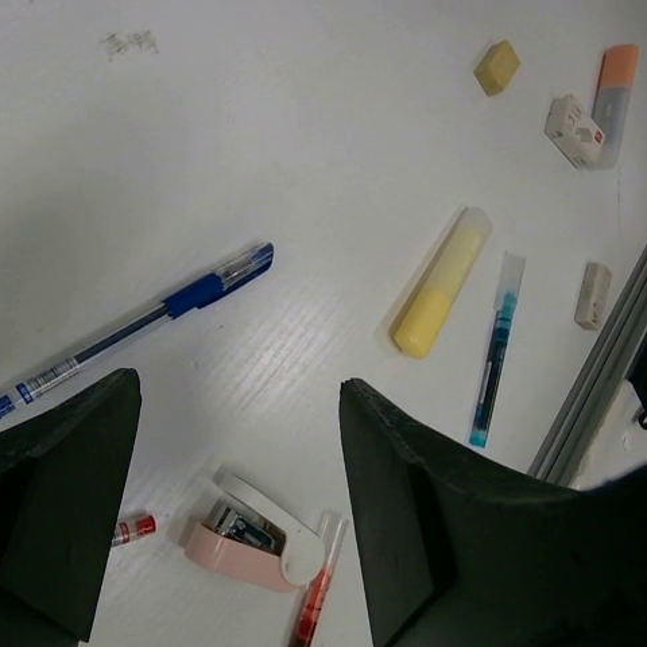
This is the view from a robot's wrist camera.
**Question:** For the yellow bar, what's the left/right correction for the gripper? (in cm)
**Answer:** 11.8 cm to the right

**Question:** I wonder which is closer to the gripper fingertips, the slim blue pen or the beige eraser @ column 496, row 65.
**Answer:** the slim blue pen

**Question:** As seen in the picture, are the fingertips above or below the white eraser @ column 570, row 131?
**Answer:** below

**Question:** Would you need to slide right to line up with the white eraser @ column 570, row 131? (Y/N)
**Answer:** Y

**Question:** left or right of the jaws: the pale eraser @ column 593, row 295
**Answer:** right

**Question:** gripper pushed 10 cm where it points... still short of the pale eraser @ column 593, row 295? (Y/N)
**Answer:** Y

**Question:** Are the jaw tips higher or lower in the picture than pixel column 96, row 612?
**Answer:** higher

